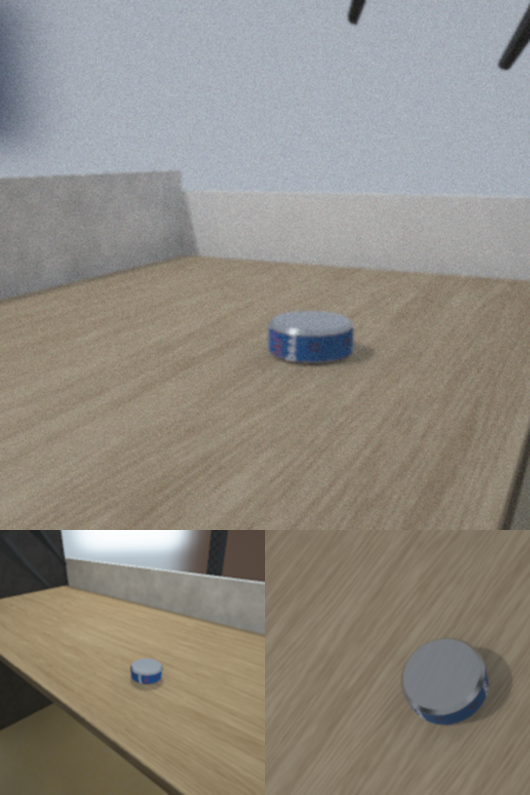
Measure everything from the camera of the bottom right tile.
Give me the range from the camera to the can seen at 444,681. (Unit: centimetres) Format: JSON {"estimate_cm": 42.1}
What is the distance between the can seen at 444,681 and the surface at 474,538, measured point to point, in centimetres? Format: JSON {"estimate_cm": 21.0}
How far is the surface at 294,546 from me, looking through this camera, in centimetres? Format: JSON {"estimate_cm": 64.2}
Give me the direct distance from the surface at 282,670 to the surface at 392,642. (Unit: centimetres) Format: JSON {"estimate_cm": 14.3}
